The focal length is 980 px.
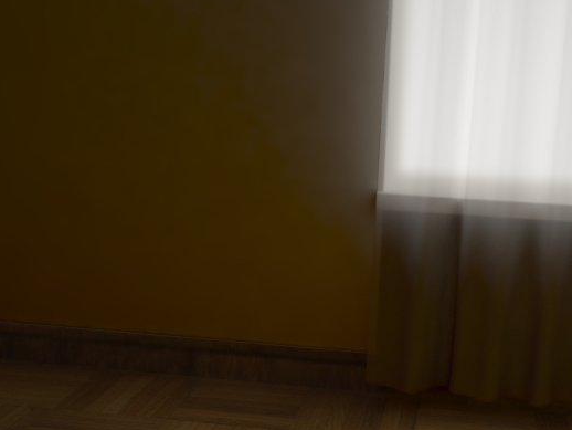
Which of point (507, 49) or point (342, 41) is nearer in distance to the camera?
point (507, 49)

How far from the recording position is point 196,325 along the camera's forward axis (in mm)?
2375

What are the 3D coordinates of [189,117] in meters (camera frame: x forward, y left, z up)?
(2.30, 0.23, 0.23)

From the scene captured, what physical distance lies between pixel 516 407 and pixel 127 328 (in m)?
0.95

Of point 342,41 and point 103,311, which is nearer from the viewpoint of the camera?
point 342,41

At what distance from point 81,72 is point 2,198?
37 cm

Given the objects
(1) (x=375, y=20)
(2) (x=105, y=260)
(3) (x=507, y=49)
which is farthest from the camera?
(2) (x=105, y=260)

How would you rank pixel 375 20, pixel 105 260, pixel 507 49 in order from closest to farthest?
pixel 507 49
pixel 375 20
pixel 105 260

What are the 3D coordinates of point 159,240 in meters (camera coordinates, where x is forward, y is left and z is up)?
(2.36, 0.30, -0.06)

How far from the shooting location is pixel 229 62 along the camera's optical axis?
2268 mm

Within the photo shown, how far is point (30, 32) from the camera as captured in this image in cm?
235

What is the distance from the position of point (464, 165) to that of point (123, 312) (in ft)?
2.96

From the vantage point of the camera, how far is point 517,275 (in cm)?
213

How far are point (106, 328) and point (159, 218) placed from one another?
0.31 meters

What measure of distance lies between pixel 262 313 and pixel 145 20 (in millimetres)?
743

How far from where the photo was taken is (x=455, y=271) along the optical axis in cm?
219

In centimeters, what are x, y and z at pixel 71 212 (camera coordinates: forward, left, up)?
(240, 52, 1)

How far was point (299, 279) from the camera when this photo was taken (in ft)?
7.57

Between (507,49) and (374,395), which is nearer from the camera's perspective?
(507,49)

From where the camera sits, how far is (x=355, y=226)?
7.43 feet

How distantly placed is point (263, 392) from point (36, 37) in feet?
3.28

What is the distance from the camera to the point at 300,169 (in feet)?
7.45

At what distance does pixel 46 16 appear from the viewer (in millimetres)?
2335
